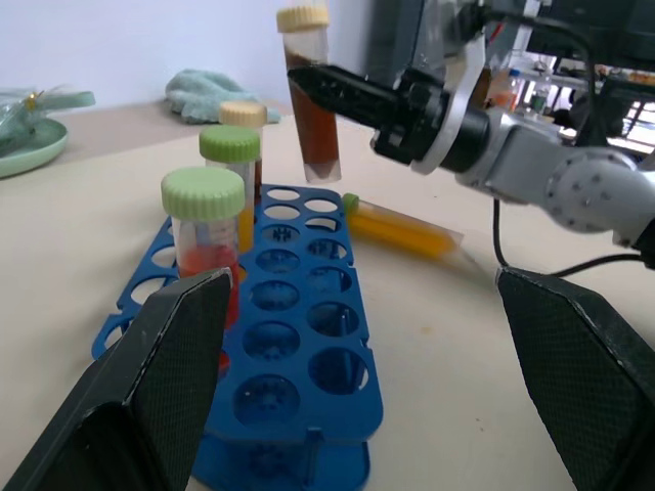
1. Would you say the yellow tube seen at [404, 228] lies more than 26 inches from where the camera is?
nope
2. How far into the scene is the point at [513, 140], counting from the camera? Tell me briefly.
10.7 inches, roughly.
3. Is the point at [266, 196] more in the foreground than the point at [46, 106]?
yep
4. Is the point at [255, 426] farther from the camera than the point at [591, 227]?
nope
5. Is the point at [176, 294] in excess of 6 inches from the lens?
nope
